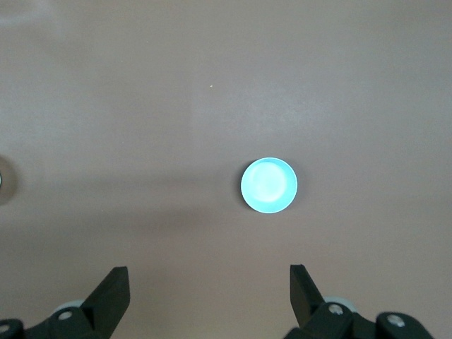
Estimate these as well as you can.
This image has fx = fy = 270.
What would you say the width of the blue bowl is? No need to be exact.
0.12 m

